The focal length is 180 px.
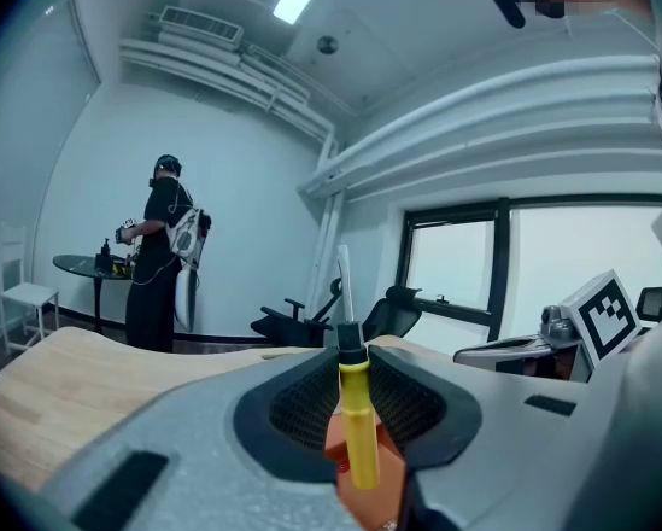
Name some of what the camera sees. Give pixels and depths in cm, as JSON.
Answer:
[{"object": "screwdriver", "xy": [358, 424], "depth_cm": 9.2}]

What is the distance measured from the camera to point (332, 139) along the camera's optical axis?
187.1 centimetres

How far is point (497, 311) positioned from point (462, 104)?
4.218 feet

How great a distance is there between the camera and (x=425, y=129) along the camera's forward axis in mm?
987

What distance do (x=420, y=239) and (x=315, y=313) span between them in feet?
4.26

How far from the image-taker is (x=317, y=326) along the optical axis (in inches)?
54.01

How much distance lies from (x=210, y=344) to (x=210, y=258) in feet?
2.93

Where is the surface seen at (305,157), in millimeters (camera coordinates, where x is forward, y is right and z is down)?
(2207, -356, -1438)

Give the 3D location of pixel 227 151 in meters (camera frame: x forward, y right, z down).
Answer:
(1.669, -1.160, -1.232)

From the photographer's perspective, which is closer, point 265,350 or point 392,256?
point 265,350

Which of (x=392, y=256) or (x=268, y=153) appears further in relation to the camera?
(x=268, y=153)

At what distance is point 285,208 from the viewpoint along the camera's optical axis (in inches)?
83.11

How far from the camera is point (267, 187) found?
1.97 meters

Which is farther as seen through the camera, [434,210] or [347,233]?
[347,233]

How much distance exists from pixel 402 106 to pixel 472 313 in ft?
7.08

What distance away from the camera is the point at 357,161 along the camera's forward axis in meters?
1.57

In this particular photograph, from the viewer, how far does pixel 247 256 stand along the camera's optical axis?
1899 mm

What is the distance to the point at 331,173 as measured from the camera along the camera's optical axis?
5.486 feet
